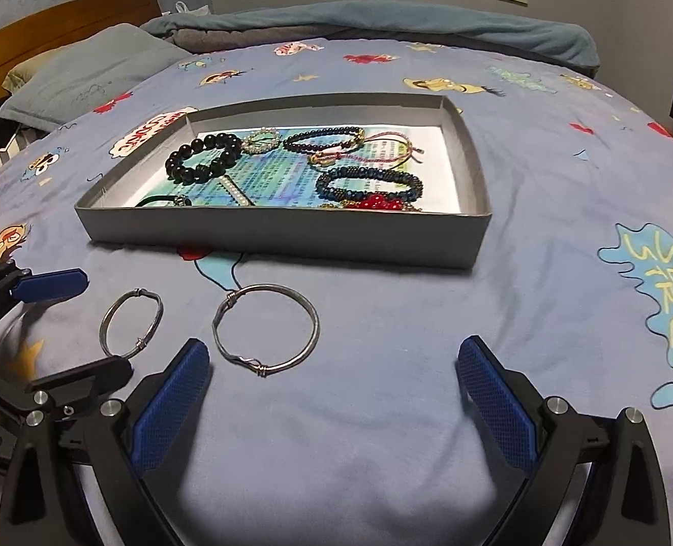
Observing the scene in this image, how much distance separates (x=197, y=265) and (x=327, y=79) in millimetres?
430

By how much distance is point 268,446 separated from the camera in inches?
3.87

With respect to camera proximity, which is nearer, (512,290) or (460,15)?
(512,290)

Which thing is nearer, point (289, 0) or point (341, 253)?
point (341, 253)

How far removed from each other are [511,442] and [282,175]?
224 mm

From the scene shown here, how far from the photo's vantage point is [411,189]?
0.195m

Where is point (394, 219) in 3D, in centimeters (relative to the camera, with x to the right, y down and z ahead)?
(2.6, -2.4, 13.6)

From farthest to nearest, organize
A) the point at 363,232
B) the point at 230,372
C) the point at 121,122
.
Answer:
the point at 121,122 > the point at 363,232 > the point at 230,372

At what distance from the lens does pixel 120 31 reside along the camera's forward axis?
0.717m

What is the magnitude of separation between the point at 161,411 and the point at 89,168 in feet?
1.382

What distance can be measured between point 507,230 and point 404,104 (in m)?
0.168

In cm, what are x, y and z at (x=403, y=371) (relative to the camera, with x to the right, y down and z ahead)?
(2.7, 3.9, 11.8)

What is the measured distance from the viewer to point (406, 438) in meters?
0.098

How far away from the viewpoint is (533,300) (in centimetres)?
13.1

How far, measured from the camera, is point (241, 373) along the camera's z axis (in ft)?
0.394

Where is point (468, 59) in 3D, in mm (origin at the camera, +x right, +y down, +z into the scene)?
(324, -509, 577)

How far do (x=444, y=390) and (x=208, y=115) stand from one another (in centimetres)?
34.7

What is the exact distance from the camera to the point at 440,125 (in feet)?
0.865

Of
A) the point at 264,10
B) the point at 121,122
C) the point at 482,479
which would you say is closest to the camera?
the point at 482,479

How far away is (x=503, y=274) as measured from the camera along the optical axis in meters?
0.146

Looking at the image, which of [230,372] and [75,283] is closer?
[230,372]

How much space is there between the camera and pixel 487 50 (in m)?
0.738

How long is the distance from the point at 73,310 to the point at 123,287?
0.045 meters
